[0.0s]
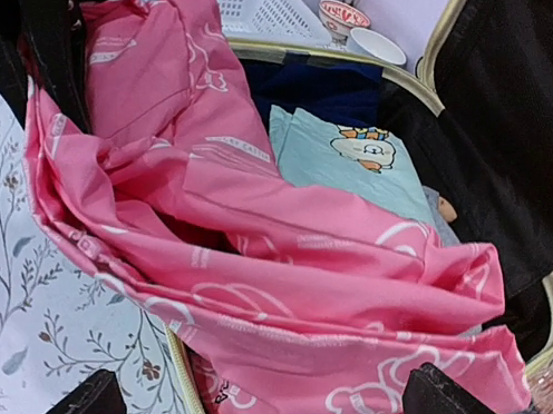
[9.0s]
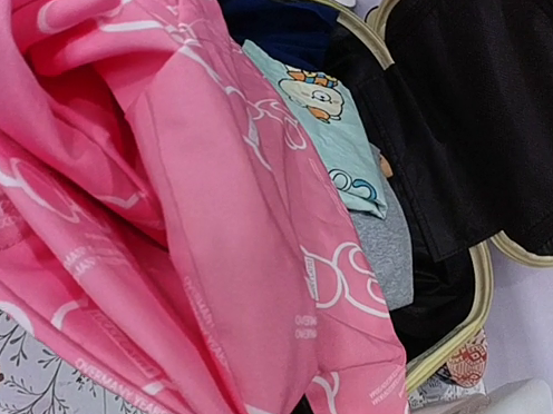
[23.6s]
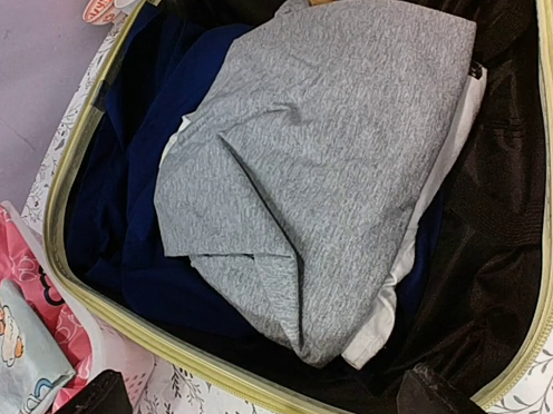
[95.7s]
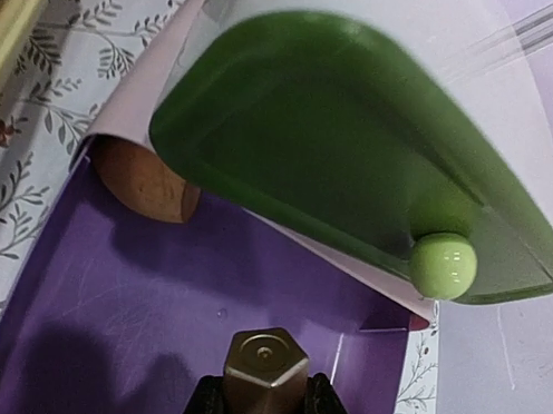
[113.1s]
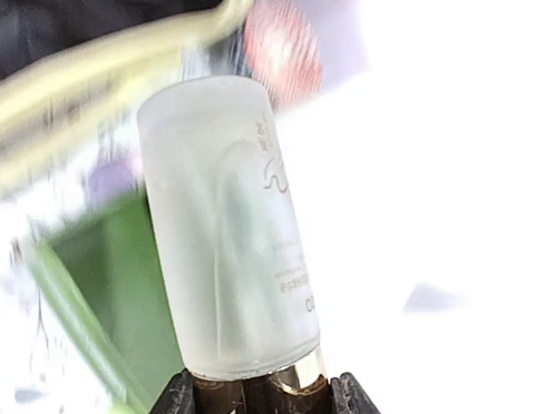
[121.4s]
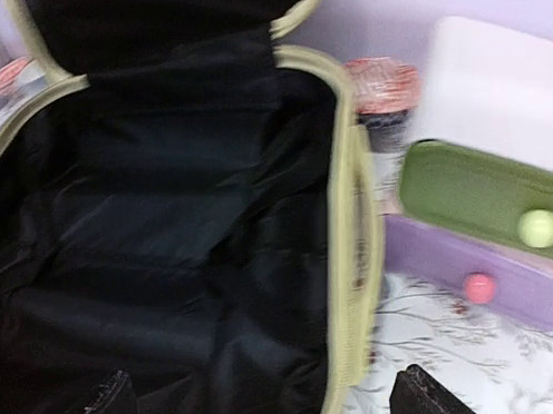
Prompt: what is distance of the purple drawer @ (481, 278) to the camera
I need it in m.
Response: 0.257 m

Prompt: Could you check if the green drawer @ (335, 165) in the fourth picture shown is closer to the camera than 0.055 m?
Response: No

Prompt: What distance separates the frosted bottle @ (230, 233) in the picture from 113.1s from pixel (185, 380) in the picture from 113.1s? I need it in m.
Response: 0.038 m

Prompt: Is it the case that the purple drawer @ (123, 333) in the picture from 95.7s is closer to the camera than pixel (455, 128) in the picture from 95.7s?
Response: No

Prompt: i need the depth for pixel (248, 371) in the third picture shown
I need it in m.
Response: 0.202 m

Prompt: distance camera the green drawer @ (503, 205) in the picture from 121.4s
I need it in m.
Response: 0.206 m

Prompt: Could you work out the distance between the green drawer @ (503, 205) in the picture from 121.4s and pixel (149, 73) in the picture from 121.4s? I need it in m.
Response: 0.372 m

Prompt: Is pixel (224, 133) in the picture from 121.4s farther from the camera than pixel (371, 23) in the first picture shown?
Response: No

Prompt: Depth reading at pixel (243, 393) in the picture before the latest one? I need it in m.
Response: 0.078 m

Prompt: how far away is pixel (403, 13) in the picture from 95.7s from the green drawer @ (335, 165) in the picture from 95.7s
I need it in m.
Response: 0.038 m

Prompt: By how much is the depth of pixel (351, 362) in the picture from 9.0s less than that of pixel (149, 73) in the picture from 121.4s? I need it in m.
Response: 0.270 m

